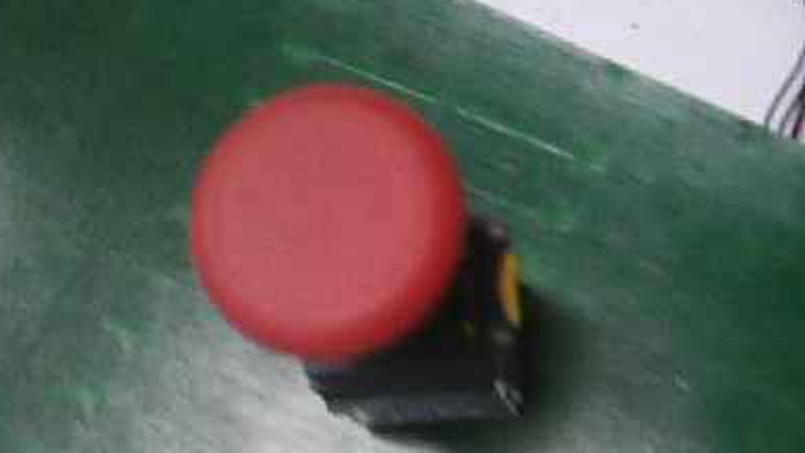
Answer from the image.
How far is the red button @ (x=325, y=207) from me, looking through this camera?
approx. 5.3 inches
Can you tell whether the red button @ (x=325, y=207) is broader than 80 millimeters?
nope
